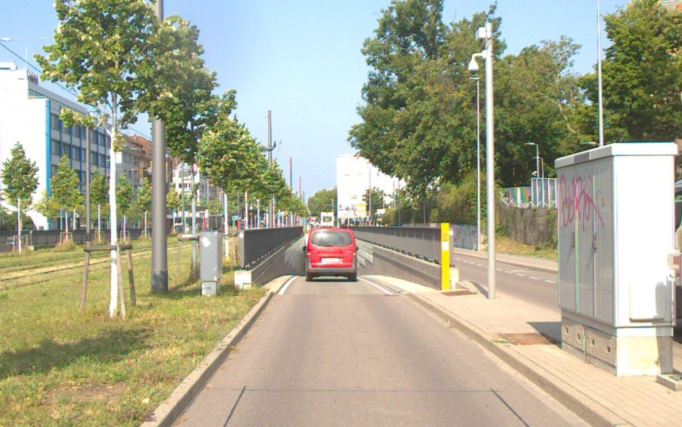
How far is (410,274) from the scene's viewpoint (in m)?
32.0

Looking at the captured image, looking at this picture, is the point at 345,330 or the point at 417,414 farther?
the point at 345,330

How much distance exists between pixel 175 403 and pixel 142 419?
879 mm

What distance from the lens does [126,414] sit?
7.13 m

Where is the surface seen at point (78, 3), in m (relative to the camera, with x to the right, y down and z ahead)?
(-4.19, -3.18, 14.89)

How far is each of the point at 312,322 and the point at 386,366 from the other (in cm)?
548

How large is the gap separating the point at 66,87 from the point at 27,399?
8.37 metres

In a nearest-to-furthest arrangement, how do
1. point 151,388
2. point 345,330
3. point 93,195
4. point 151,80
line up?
point 151,388
point 345,330
point 151,80
point 93,195

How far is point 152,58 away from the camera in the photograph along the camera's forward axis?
15.7m

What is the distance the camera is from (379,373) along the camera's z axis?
10.1m

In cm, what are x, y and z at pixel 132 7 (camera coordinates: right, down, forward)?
(-337, -317, 1505)

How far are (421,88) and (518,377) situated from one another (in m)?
71.2

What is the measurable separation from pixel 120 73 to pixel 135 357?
6.64 meters

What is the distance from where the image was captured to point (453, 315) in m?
15.9

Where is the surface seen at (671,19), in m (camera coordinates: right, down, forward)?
(24.48, -13.70, 68.35)

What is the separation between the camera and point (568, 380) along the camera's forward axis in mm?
8863

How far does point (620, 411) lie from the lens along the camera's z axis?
7.22 m

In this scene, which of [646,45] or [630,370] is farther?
[646,45]

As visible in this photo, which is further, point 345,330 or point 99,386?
point 345,330

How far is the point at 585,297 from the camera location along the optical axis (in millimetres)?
10013

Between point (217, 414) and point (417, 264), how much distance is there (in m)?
22.4

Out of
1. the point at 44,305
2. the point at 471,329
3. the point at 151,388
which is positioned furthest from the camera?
the point at 44,305

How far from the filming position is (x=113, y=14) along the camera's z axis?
52.0 ft
